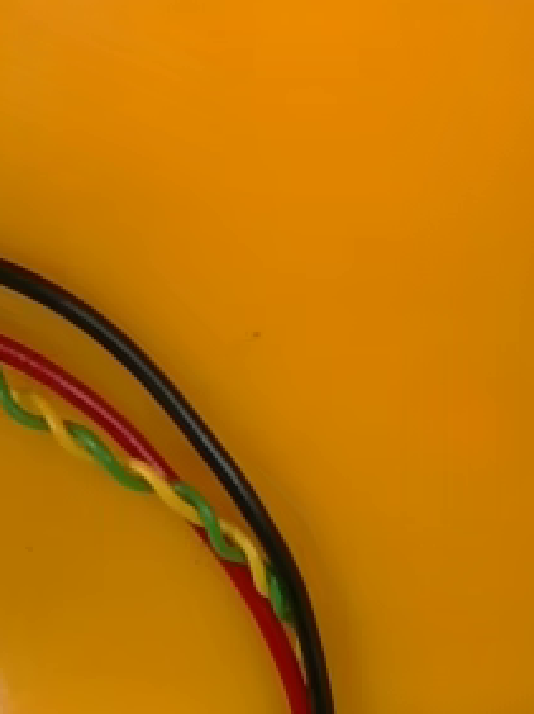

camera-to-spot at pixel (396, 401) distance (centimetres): 8.4
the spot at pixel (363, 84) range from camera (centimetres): 7.6
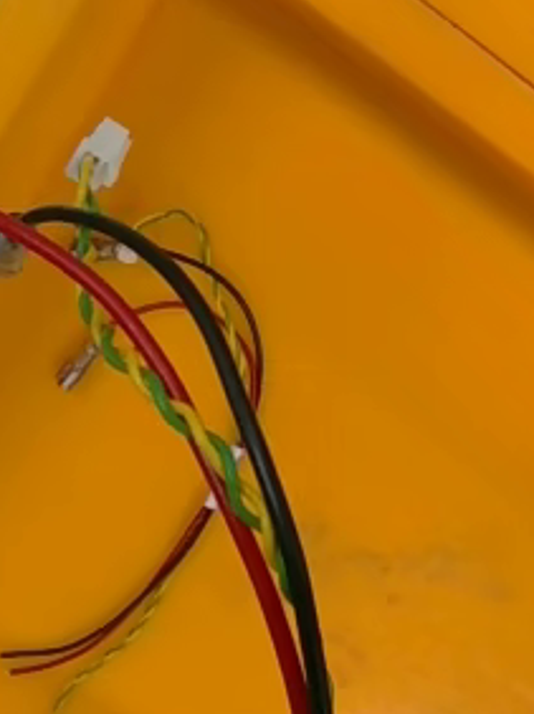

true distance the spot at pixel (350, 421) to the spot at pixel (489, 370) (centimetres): 4.7
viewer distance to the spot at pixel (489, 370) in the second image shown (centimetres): 30.9
